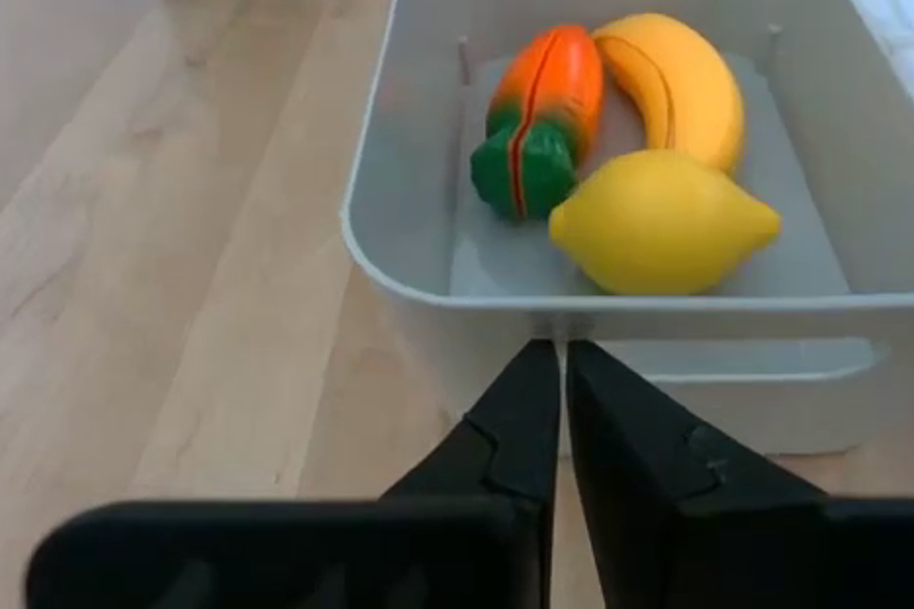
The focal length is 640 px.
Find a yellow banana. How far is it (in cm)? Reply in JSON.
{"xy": [682, 79], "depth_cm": 21.1}
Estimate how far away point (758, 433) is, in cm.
15.0
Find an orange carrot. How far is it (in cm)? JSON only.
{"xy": [543, 94], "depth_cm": 21.0}
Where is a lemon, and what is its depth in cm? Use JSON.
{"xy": [660, 224], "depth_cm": 17.2}
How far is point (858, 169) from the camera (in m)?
0.186
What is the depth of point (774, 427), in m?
0.146
